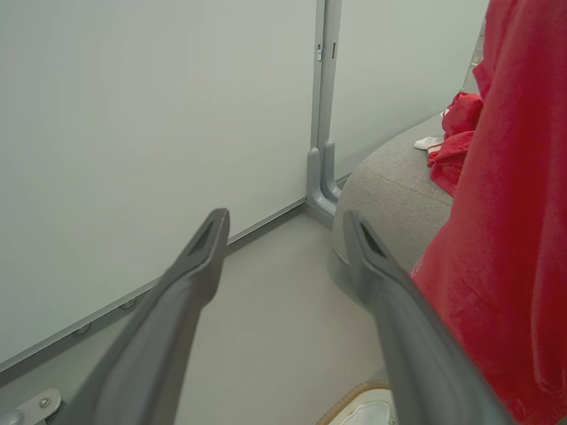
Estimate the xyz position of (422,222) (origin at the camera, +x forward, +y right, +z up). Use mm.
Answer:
(473, 229, -16)

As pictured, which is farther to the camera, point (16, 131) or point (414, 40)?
point (414, 40)

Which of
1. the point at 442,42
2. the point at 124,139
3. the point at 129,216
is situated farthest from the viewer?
the point at 442,42

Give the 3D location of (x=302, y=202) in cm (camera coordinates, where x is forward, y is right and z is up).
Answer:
(90.8, 6.2, 3.2)

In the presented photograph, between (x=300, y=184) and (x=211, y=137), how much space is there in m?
0.350

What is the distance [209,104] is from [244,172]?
0.185 meters

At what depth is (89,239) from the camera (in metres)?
0.505

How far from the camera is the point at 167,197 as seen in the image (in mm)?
574

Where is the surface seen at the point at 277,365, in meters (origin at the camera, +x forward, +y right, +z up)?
(0.578, -0.012, -0.306)

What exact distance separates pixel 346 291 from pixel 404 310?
2.234 feet

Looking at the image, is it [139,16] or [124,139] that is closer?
[139,16]

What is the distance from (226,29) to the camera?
0.494m

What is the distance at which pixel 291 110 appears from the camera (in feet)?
2.271

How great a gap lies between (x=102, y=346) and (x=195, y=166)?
43.3 centimetres

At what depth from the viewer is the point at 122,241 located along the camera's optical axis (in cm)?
55.2

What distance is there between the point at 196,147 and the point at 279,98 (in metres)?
0.228

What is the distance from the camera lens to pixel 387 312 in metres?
0.071

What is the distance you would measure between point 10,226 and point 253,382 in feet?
1.610

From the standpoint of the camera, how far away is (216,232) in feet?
0.307

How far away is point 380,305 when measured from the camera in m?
0.075

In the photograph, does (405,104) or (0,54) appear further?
(405,104)

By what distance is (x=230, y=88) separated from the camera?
1.820 feet

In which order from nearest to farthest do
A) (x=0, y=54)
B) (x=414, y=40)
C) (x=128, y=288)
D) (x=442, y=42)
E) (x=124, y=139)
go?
1. (x=0, y=54)
2. (x=124, y=139)
3. (x=128, y=288)
4. (x=414, y=40)
5. (x=442, y=42)
